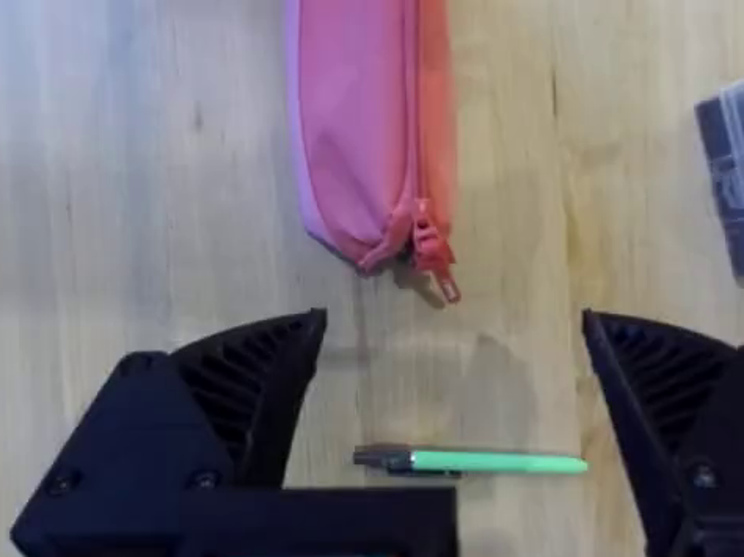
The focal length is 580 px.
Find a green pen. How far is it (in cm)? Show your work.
Location: (474, 462)
Edges: (353, 456), (584, 470)
Size in the image = sqrt((584 - 353)**2 + (470 - 456)**2) = 231 px
Actual size ~ 14.3 cm
Distance = focal length * actual size / size in the image = 580 * 14.3 / 231 = 35.9 cm
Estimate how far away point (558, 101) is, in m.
0.367
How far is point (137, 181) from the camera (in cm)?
29.8
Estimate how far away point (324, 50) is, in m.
0.270
